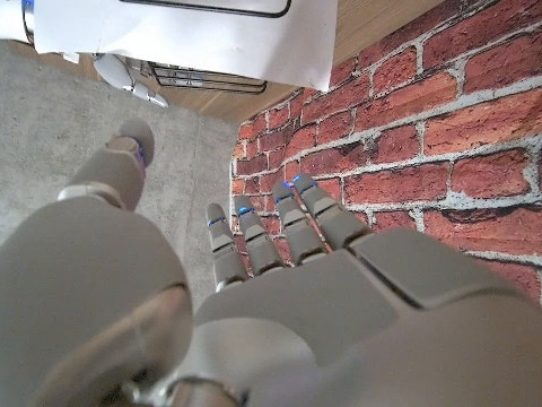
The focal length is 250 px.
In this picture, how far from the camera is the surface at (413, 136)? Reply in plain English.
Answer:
The depth at the surface at (413, 136) is 46.8 cm.
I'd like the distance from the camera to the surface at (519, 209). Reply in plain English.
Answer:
The z-distance from the camera to the surface at (519, 209) is 35.9 cm.
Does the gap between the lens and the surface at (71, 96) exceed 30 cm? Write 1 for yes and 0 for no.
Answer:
1
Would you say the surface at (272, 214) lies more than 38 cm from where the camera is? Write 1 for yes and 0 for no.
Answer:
1
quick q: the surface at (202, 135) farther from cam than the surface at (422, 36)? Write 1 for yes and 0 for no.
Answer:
1
